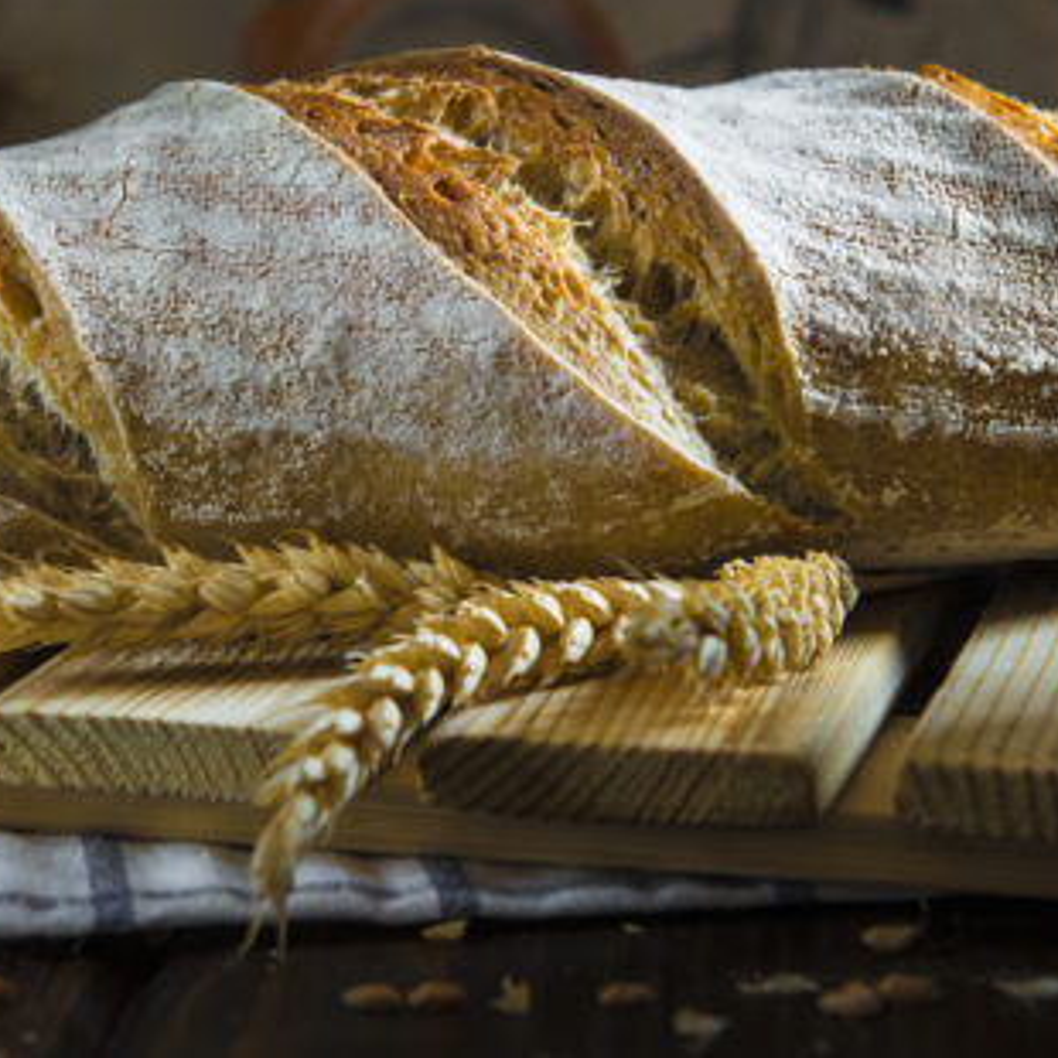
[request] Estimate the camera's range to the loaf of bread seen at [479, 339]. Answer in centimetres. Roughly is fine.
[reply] It's roughly 58 cm from the lens.
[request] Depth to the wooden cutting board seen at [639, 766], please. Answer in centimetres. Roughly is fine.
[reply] Looks like 53 cm.
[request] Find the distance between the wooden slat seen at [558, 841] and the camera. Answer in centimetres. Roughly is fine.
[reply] 54 cm from the camera.
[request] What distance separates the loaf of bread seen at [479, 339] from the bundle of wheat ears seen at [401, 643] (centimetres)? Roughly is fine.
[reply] About 7 cm, straight-line.
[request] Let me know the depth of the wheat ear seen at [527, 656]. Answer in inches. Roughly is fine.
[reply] Around 21 in.
